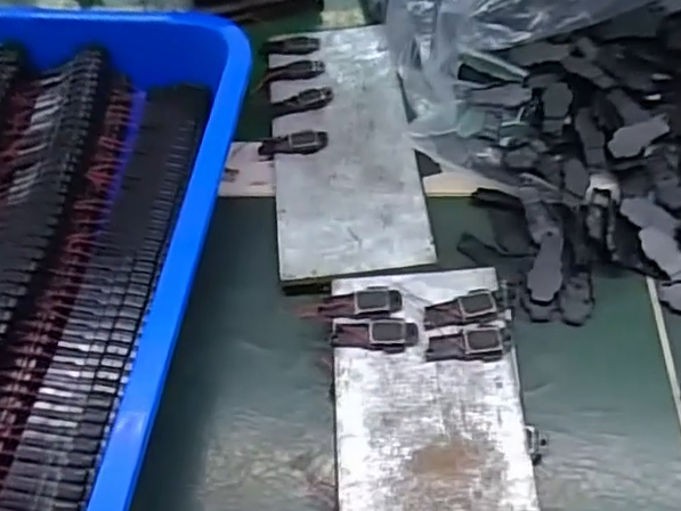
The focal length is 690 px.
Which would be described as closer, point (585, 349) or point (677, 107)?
point (585, 349)

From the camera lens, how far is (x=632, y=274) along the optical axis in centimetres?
34.5

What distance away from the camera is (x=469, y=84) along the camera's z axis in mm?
419

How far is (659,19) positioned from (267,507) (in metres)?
0.355

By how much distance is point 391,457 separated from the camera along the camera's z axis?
0.939 ft

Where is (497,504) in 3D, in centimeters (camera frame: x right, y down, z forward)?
(6.2, 9.9, 27.2)

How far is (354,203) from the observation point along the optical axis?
373 millimetres

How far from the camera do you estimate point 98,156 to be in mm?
391

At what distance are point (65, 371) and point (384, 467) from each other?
0.149 meters

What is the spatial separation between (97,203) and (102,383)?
11.0 cm

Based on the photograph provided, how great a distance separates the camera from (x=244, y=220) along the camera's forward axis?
376mm

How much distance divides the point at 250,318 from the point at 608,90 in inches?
9.40

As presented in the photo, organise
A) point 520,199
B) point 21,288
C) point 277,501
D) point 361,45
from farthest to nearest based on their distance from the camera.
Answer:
point 361,45 > point 520,199 > point 21,288 > point 277,501

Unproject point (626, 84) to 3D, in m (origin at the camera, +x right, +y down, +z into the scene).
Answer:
(0.165, -0.098, 0.395)

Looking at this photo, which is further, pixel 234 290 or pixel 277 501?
pixel 234 290

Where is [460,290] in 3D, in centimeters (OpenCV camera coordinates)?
(5.7, 1.6, 32.5)

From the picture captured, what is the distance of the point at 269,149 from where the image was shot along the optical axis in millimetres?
401

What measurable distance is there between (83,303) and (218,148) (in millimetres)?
100

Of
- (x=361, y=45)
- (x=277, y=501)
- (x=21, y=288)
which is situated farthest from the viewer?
(x=361, y=45)

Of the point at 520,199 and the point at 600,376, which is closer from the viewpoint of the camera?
the point at 600,376

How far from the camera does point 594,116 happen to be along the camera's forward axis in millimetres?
386

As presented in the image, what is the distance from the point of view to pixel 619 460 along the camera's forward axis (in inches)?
11.67

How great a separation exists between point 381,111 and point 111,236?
17.0 cm
